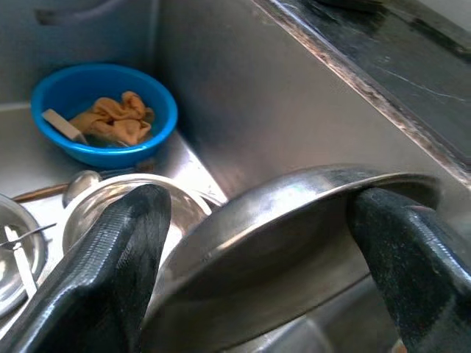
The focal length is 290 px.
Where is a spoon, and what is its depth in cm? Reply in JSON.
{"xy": [77, 184], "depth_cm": 32.8}
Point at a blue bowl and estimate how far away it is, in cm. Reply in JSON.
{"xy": [103, 155], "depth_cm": 32.5}
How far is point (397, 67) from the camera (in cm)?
23.7
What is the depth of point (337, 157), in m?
0.236
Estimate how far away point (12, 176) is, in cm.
32.7
